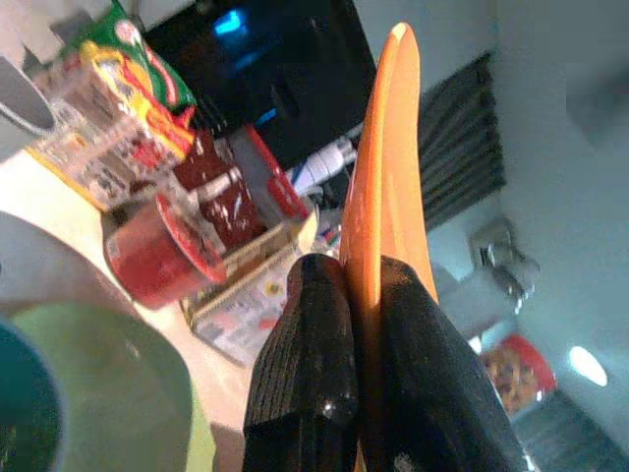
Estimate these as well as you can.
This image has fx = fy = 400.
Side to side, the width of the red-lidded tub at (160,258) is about 0.106 meters.
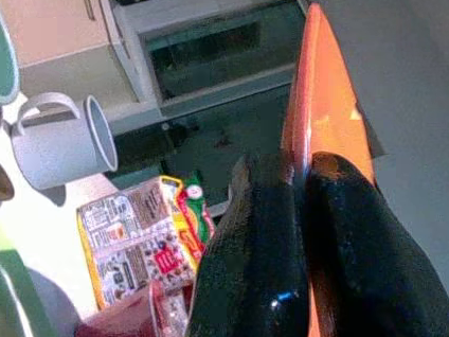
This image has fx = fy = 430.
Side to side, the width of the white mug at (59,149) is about 0.101 meters.
